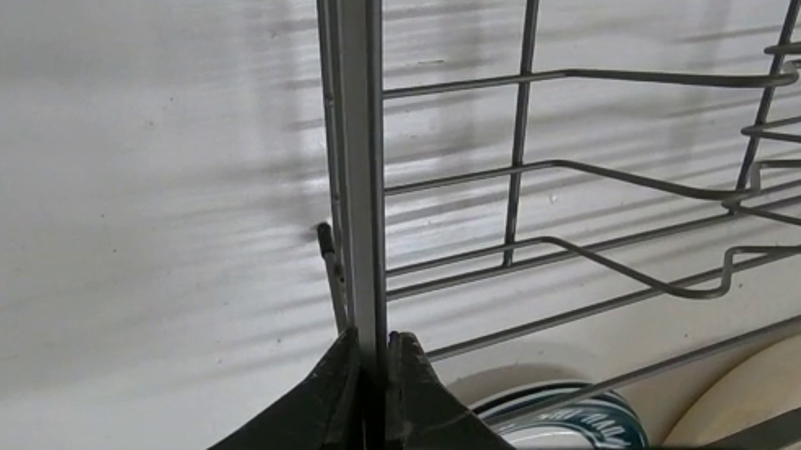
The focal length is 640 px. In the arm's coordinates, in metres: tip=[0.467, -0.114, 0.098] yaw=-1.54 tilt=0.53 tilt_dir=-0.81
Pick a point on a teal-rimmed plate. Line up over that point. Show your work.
Teal-rimmed plate: pixel (570, 419)
Where the gripper would land: (288, 207)
Error right in the image ≈ 0.123 m
Error up in the image ≈ -0.131 m
Image right, in the arm's axes = (cos(yaw), sin(yaw)) = (cos(-1.54), sin(-1.54)) = (0.031, -1.000)
Image up, in the arm's axes = (-sin(yaw), cos(yaw)) = (1.000, 0.031)
Move = error right × image right + error up × image up = 0.123 × (0.031, -1.000) + (-0.131) × (1.000, 0.031) = (-0.127, -0.127) m
Target = tip + move = (0.467, -0.114) + (-0.127, -0.127) = (0.340, -0.241) m
Distance to move = √((-0.127)² + (-0.127)²) = 0.180 m
Lined up before the move (within 0.02 m)? 0.180 ≥ 0.02, so no
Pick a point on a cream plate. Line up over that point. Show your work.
Cream plate: pixel (790, 379)
Where the gripper would land: (288, 207)
Error right in the image ≈ 0.293 m
Error up in the image ≈ -0.166 m
Image right, in the arm's axes = (cos(yaw), sin(yaw)) = (cos(-1.54), sin(-1.54)) = (0.031, -1.000)
Image up, in the arm's axes = (-sin(yaw), cos(yaw)) = (1.000, 0.031)
Move = error right × image right + error up × image up = 0.293 × (0.031, -1.000) + (-0.166) × (1.000, 0.031) = (-0.157, -0.298) m
Target = tip + move = (0.467, -0.114) + (-0.157, -0.298) = (0.310, -0.412) m
Distance to move = √((-0.157)² + (-0.298)²) = 0.337 m
Lined up before the move (within 0.02 m)? 0.337 ≥ 0.02, so no
